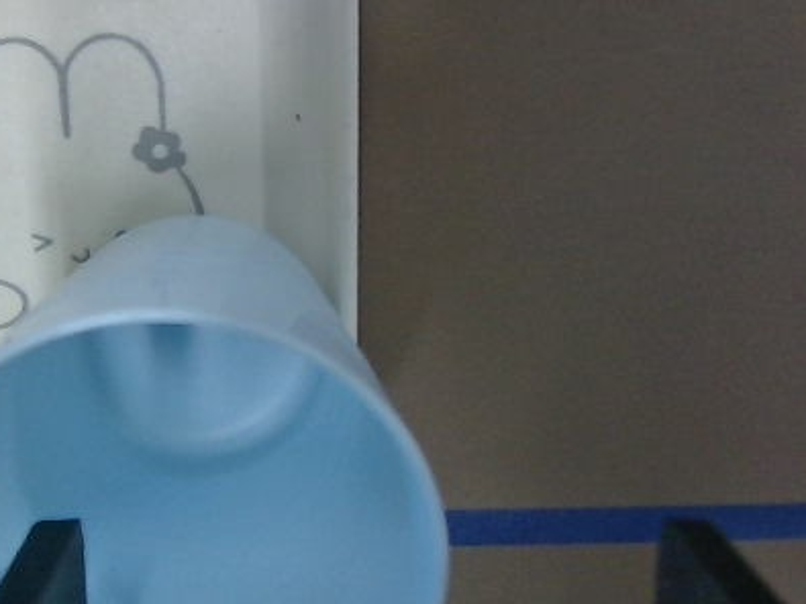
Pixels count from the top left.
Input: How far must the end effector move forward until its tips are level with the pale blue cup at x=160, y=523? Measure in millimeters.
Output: About 25 mm.
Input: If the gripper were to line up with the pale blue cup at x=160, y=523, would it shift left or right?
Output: That's left.
